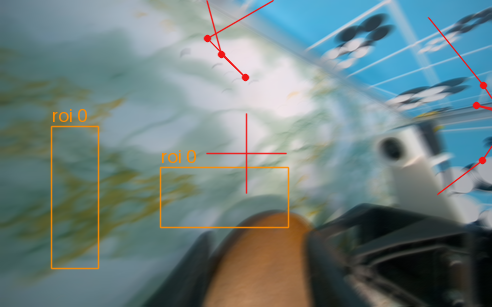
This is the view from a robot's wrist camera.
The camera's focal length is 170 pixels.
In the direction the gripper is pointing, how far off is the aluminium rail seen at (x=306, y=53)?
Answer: ~18.3 cm
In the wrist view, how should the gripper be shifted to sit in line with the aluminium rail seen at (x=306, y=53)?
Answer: 6.7 cm to the right and 8.5 cm up
